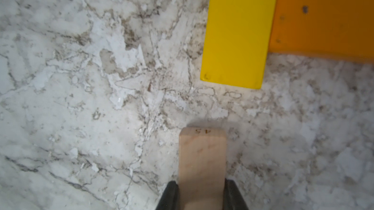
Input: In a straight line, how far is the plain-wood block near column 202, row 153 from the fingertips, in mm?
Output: Approx. 29 mm.
